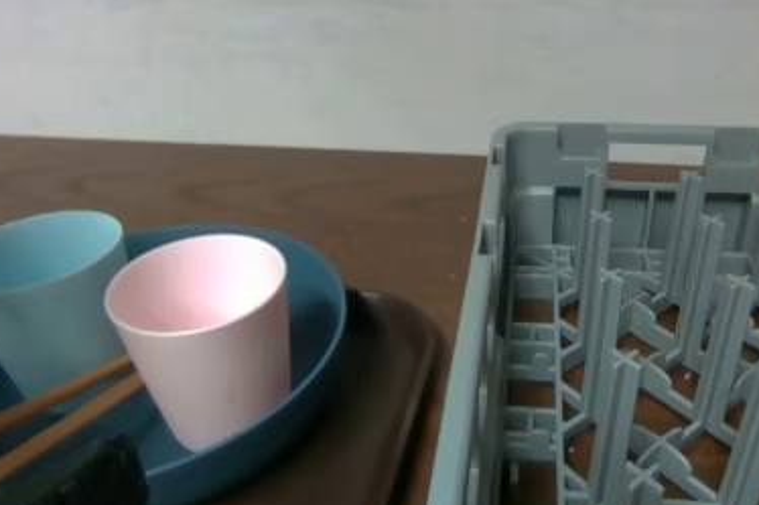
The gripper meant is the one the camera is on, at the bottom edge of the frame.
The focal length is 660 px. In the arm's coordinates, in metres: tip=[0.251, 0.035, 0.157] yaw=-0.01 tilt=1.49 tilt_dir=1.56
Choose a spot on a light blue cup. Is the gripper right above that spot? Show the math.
Light blue cup: at (45, 311)
Going straight down, the gripper lands: below the picture
Gap right in the picture ≈ -0.181 m
Gap up in the picture ≈ 0.169 m
Picture right, in the arm's axes = (cos(yaw), sin(yaw)) = (cos(-0.01), sin(-0.01)) = (1.000, -0.010)
Picture up, in the arm's axes = (-sin(yaw), cos(yaw)) = (0.010, 1.000)
Move = gap right × picture right + gap up × picture up = -0.181 × (1.000, -0.010) + 0.169 × (0.010, 1.000) = (-0.179, 0.171) m
Target = tip + move = (0.251, 0.035) + (-0.179, 0.171) = (0.072, 0.206) m
Length of the move = √((-0.179)² + 0.171²) = 0.248 m
Lined up (within 0.02 m)? 0.248 ≥ 0.02, so no
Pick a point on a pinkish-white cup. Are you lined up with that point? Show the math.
Pinkish-white cup: at (195, 301)
Going straight down, the gripper lands: below the picture
Gap right in the picture ≈ -0.127 m
Gap up in the picture ≈ 0.197 m
Picture right, in the arm's axes = (cos(yaw), sin(yaw)) = (cos(-0.01), sin(-0.01)) = (1.000, -0.010)
Picture up, in the arm's axes = (-sin(yaw), cos(yaw)) = (0.010, 1.000)
Move = gap right × picture right + gap up × picture up = -0.127 × (1.000, -0.010) + 0.197 × (0.010, 1.000) = (-0.125, 0.198) m
Target = tip + move = (0.251, 0.035) + (-0.125, 0.198) = (0.126, 0.233) m
Length of the move = √((-0.125)² + 0.198²) = 0.234 m
Lined up (within 0.02 m)? 0.234 ≥ 0.02, so no
